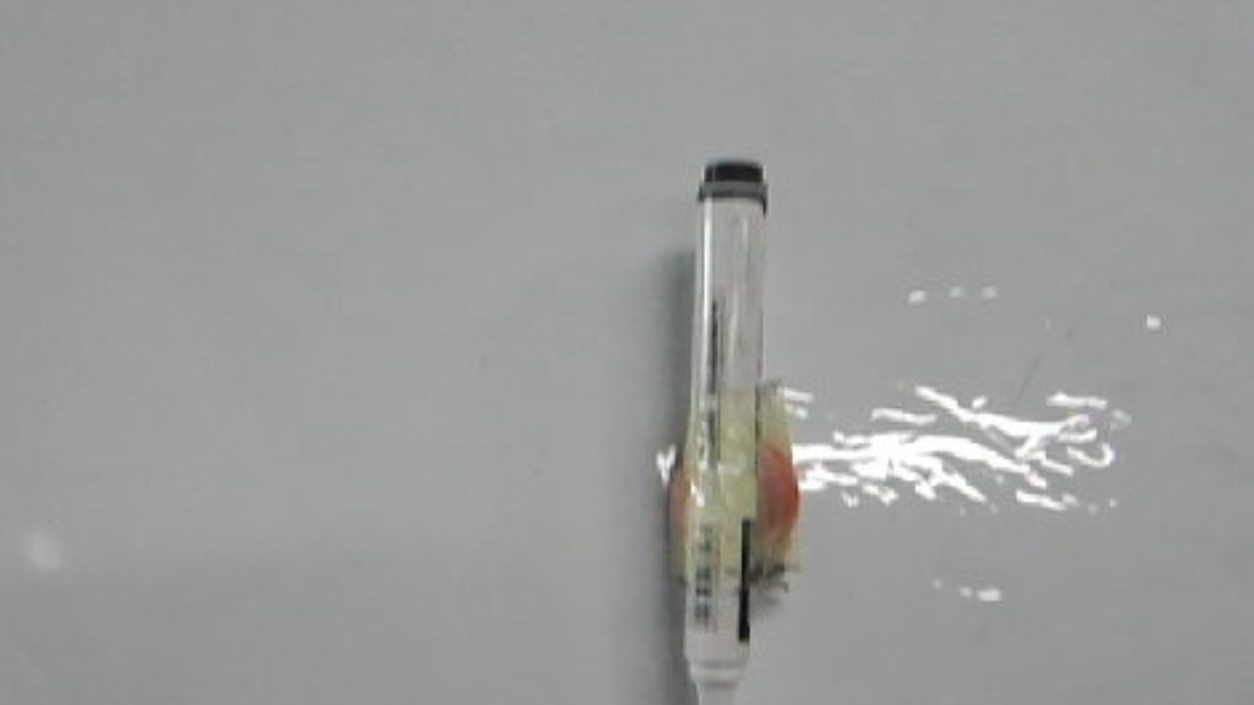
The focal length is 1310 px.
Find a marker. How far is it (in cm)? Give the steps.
Position in the image: (719, 457)
Edge pixels: (684, 466), (756, 467)
Size in pixels = √((756 - 684)² + (467 - 466)²) = 72 px
Real size ≈ 1.6 cm
Depth = focal length · real size / size in pixels = 1310 · 1.6 / 72 = 29.1 cm
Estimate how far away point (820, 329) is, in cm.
30.8
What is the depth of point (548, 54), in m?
0.307
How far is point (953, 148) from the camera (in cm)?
30.8
